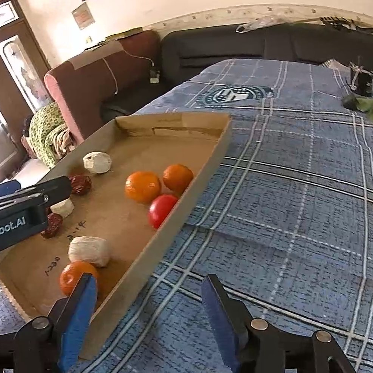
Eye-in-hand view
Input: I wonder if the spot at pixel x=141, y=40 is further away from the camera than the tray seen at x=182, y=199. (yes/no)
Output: yes
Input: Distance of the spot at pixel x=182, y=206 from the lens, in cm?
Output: 18.5 centimetres
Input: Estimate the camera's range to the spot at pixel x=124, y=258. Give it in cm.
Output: 18.4 centimetres
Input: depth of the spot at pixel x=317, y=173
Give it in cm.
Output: 22.7 centimetres
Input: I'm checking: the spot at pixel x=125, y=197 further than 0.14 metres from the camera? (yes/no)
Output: yes
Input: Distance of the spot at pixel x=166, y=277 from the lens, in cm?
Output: 17.0 centimetres
